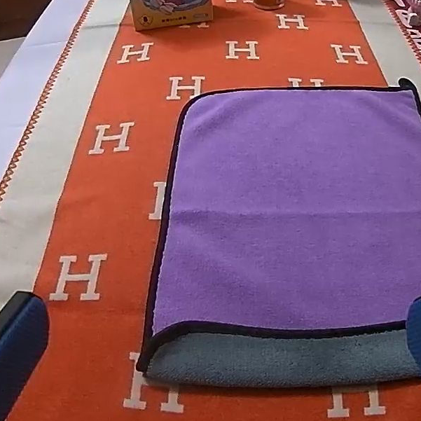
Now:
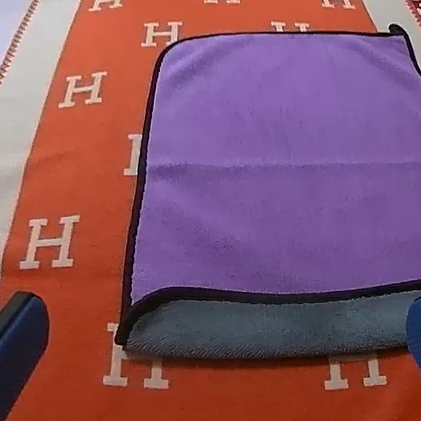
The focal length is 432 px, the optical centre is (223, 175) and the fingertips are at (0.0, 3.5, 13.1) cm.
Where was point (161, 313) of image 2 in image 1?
[179, 344]
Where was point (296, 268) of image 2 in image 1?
[305, 307]
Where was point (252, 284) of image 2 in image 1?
[263, 320]
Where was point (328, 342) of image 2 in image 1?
[333, 374]
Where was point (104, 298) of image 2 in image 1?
[127, 329]
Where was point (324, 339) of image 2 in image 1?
[330, 371]
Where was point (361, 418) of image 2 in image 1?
out of view
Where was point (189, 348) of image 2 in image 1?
[203, 376]
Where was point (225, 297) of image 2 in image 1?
[239, 331]
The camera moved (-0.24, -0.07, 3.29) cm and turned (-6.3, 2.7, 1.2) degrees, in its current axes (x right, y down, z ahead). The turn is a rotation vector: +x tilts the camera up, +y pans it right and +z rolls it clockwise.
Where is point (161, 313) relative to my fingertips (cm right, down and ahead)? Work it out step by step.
Match in image 1: (179, 344)
Lens distortion: too large to triangulate
Depth by eye ~ 28.0 cm
Right of the camera ~ -4.2 cm
Down from the camera ~ 9.4 cm
From the fingertips = (right, down, depth) - fingertips = (-4.2, 9.4, 28.0) - (0.0, 3.5, 13.1) = (-4.2, 5.9, 14.9) cm
If I closed now, would that point be between the fingertips? no
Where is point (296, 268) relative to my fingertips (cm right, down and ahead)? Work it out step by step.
Match in image 1: (305, 307)
Lens distortion: too large to triangulate
Depth by eye ~ 31.1 cm
Right of the camera ~ 5.4 cm
Down from the camera ~ 6.9 cm
From the fingertips = (right, down, depth) - fingertips = (5.4, 6.9, 31.1) - (0.0, 3.5, 13.1) = (5.4, 3.4, 18.0) cm
If I closed now, would that point be between the fingertips? no
